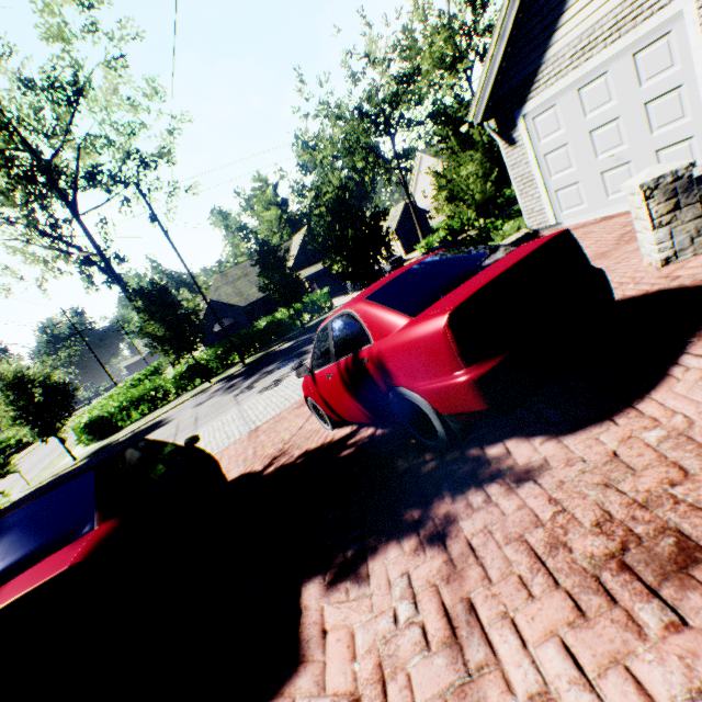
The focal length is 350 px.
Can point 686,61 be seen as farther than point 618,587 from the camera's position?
Yes

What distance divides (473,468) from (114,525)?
8.47 ft

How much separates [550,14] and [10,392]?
2591cm

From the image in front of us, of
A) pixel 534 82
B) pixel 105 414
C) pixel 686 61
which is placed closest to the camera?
pixel 686 61

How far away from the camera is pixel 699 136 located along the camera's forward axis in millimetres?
6543

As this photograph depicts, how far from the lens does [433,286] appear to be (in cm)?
297

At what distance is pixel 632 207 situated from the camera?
149 inches

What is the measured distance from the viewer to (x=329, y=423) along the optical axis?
5.64 metres

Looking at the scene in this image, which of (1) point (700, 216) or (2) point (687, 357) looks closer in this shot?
(2) point (687, 357)

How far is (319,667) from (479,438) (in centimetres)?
189

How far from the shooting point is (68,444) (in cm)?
2888

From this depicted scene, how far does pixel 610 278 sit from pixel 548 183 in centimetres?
614

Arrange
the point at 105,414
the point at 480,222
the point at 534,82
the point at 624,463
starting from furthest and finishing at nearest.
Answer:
the point at 480,222 → the point at 105,414 → the point at 534,82 → the point at 624,463

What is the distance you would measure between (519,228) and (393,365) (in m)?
9.53

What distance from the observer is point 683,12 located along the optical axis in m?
5.91

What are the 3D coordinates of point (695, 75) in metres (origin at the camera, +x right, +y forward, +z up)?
(6.05, 6.16, 4.84)

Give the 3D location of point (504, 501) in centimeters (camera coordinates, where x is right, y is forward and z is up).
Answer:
(94, 215, -93)

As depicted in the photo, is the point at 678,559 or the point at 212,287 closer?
the point at 678,559

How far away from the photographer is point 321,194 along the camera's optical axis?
13922 mm

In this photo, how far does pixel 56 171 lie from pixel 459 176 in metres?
22.5

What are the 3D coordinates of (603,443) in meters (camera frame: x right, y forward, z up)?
(1.52, 2.11, -0.56)

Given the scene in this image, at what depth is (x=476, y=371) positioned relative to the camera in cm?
234

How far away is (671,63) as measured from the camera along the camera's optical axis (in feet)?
20.8
